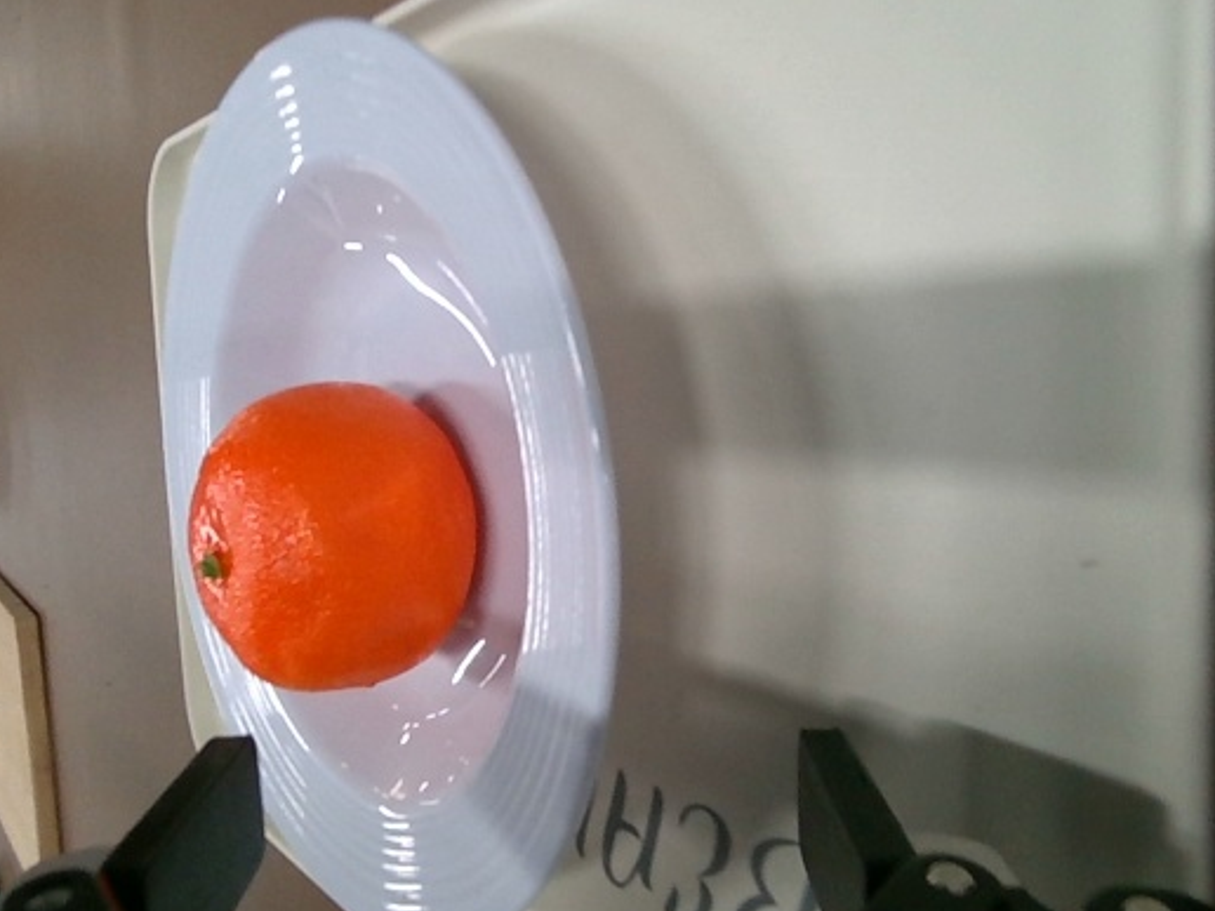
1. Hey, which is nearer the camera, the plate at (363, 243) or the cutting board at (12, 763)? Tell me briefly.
That's the plate.
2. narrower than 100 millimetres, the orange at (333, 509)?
Yes.
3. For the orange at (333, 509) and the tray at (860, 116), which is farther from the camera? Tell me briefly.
The orange is further away.
